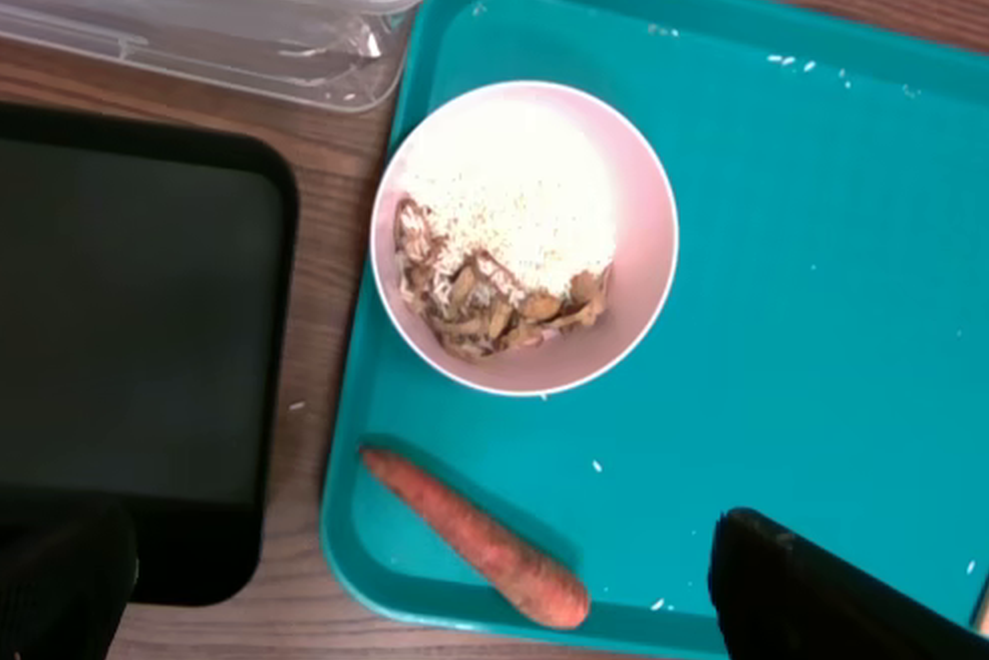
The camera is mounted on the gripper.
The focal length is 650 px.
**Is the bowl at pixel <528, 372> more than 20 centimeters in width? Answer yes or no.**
no

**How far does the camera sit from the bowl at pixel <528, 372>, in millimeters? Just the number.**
267

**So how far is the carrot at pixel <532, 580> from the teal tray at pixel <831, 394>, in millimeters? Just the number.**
174

